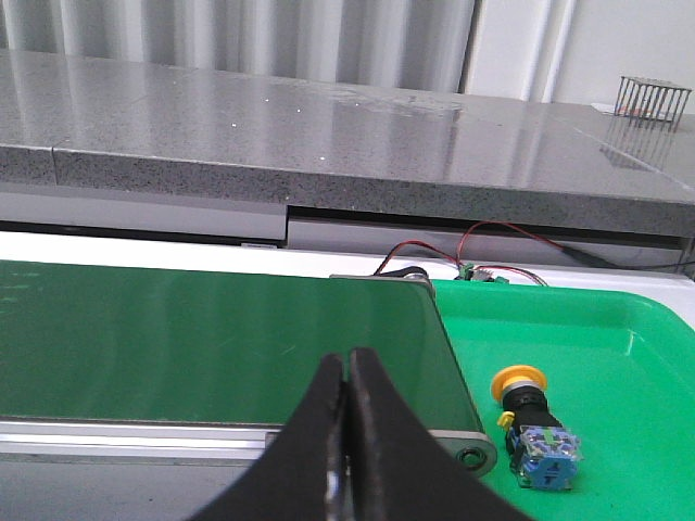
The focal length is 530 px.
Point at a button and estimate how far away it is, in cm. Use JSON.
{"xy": [533, 426], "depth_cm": 33.1}
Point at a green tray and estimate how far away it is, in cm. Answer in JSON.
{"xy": [609, 327], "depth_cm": 48.6}
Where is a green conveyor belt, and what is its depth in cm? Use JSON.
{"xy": [218, 343], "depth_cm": 31.2}
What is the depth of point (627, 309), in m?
0.484
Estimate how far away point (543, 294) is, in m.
0.478
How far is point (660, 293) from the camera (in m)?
0.566
